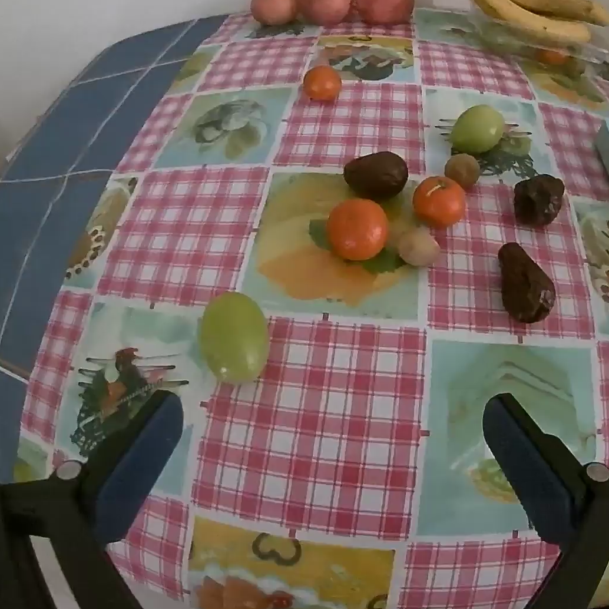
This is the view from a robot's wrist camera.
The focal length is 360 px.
Q: Would a hand coming straight in from the right edge of the frame pass the orange near column 357, row 225's horizontal position before reaching the green fruit near column 233, row 328's? Format: JSON
A: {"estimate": "yes"}
Q: Would denying that the green fruit near column 233, row 328 is to the right of the orange near column 357, row 225 be a mistake? Format: JSON
A: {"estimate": "no"}
